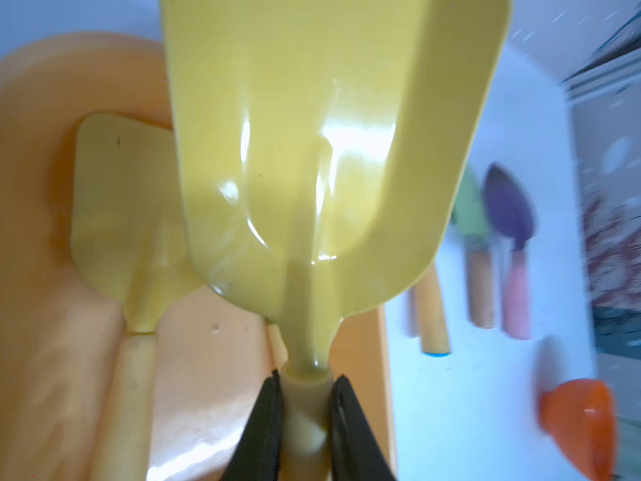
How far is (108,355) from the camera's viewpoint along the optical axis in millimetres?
133

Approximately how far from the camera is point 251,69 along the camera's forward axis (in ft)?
0.230

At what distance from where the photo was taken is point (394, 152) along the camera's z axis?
92mm

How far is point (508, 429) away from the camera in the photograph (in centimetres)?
34.8

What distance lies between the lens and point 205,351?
16.0 cm

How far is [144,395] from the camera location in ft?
0.421

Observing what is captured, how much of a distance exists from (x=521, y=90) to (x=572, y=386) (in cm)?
41.3

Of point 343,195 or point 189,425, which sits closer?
point 343,195

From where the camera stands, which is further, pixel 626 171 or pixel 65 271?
pixel 626 171

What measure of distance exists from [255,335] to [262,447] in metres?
0.117

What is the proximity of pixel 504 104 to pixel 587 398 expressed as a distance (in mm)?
382

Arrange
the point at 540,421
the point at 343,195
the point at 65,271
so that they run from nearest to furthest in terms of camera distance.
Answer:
1. the point at 343,195
2. the point at 65,271
3. the point at 540,421

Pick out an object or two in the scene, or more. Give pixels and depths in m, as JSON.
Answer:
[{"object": "yellow shovel", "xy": [309, 146], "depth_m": 0.083}, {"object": "box", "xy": [11, 124], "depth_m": 0.083}]

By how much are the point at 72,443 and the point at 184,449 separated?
2.10 inches

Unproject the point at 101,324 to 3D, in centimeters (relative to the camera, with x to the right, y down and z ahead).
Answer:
(-11.2, 4.0, 13.2)

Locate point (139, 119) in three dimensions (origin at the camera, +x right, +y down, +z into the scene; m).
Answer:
(-0.090, -0.056, 0.127)

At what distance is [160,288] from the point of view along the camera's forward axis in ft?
0.482

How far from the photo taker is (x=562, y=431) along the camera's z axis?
0.358m
